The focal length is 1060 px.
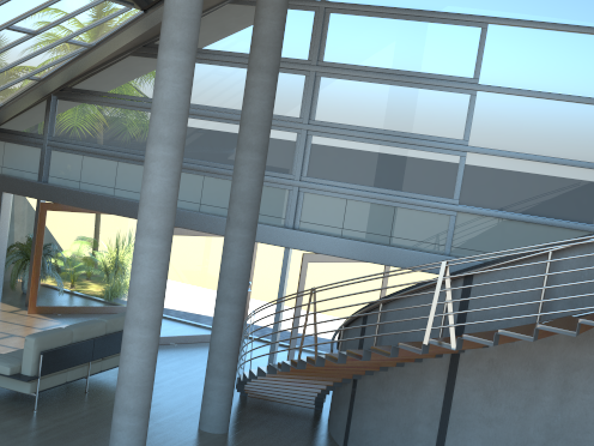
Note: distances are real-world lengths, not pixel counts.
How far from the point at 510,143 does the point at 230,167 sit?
4369 mm

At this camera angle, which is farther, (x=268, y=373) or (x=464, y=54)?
(x=464, y=54)

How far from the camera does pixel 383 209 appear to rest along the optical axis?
639 inches

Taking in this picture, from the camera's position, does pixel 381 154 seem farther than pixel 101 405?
Yes

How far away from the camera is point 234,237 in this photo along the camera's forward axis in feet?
41.7

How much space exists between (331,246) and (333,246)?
0.13ft

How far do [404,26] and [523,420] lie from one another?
7202 millimetres

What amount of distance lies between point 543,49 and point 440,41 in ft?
4.80

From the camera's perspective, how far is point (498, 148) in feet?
51.7

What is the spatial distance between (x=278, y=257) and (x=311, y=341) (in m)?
15.3

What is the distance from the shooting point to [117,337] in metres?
14.4

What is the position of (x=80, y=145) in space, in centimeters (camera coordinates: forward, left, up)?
(1824, 374, 134)

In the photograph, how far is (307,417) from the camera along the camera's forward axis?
562 inches

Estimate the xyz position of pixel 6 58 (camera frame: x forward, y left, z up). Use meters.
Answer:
(15.83, 4.37, 2.48)

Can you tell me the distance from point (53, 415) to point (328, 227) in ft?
18.6

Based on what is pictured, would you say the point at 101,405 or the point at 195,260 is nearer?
the point at 101,405

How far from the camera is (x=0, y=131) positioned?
19285 millimetres

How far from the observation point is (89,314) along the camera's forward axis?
1900cm

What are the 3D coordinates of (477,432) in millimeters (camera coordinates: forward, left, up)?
(11127, -1872, -2178)

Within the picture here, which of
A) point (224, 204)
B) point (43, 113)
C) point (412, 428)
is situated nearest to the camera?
point (412, 428)

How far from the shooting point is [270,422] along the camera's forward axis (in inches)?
542

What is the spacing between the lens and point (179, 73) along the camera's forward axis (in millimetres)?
10359

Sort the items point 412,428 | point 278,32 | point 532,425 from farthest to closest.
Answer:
point 278,32, point 412,428, point 532,425
